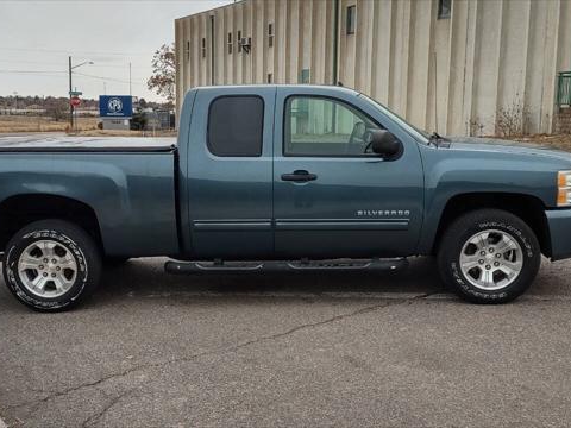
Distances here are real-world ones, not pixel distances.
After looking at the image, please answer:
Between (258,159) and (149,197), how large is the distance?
0.95 meters

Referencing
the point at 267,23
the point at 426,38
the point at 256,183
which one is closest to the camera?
the point at 256,183

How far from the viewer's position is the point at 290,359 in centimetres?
474

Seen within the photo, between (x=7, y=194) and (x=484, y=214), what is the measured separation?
13.0 feet

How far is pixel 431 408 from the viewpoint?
13.0 feet

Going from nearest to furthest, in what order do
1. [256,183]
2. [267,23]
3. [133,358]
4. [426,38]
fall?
[133,358] → [256,183] → [426,38] → [267,23]

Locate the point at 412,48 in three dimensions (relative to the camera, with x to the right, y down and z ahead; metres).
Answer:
(5.29, -6.94, 29.74)

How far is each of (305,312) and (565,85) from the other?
833 inches

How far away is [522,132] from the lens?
25.4 meters

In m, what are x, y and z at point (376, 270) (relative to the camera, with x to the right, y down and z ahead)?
(0.76, 0.48, 5.98)

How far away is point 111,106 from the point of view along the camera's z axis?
142ft

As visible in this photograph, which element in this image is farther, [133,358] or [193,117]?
[193,117]

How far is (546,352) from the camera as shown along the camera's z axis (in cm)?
485

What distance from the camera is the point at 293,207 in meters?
5.87

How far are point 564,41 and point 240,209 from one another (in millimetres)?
21580

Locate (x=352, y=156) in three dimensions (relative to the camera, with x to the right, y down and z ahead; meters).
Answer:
(0.56, -0.48, 5.92)

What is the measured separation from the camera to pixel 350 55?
33832 millimetres

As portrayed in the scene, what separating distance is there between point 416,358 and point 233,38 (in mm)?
42072

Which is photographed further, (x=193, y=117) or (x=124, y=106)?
(x=124, y=106)

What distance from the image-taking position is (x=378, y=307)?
598 centimetres

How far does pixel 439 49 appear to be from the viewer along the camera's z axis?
94.0ft

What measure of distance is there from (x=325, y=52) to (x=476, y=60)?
1004 centimetres
